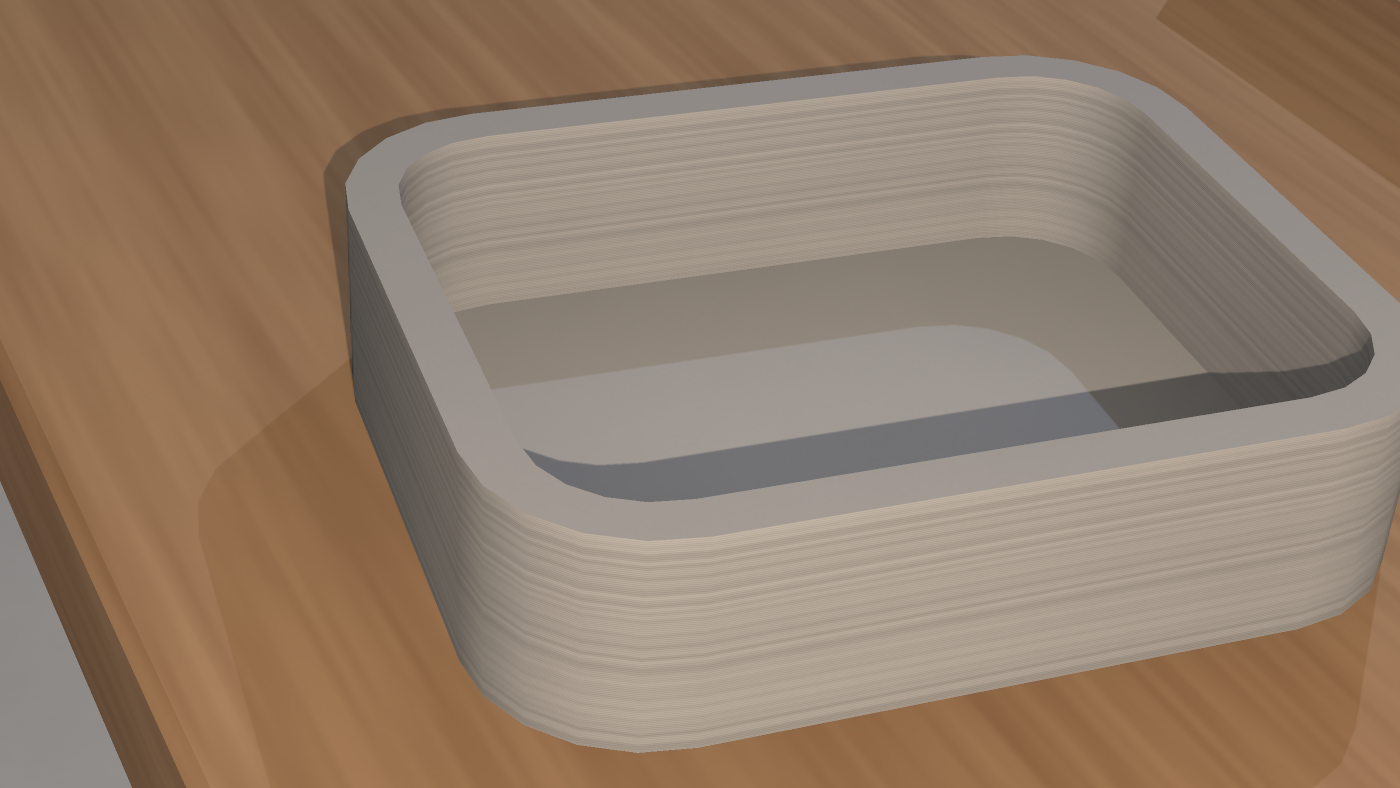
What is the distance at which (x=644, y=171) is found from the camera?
1.157 feet

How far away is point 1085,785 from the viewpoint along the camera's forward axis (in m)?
0.280

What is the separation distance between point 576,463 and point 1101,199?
0.100 metres

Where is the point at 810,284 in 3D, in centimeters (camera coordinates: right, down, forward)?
(1.7, -1.7, 36.6)

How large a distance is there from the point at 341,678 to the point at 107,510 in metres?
0.047

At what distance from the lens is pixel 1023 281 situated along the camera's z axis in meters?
0.370

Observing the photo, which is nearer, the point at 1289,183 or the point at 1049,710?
the point at 1049,710

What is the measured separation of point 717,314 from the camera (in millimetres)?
357

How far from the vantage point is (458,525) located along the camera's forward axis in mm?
282

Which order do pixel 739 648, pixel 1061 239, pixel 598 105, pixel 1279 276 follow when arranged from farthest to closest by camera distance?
pixel 1061 239
pixel 598 105
pixel 1279 276
pixel 739 648

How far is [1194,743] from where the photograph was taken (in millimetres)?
287

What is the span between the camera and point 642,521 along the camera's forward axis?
0.267 m

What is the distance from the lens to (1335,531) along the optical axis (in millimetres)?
299

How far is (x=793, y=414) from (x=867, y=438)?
11 mm

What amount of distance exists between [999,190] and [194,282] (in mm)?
124

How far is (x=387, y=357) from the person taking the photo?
1.016 ft

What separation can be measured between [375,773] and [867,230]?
13.4cm

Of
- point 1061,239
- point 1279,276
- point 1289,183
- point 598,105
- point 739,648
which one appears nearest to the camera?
point 739,648

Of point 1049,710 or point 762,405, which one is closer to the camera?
point 1049,710

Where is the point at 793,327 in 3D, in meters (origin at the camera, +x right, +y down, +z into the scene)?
(0.014, -0.010, 0.355)

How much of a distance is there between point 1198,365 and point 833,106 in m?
0.066

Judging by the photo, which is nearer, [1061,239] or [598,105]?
[598,105]

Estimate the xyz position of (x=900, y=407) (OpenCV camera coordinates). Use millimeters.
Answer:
(28, 2, 339)
